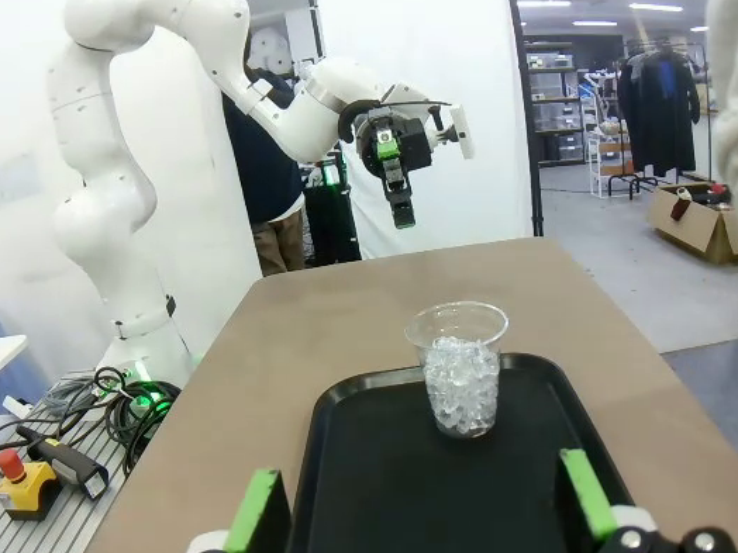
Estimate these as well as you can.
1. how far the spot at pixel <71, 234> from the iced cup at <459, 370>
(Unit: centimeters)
59.8
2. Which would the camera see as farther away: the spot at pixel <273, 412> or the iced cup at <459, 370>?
spot at pixel <273, 412>
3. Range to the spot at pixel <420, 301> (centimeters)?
73.6
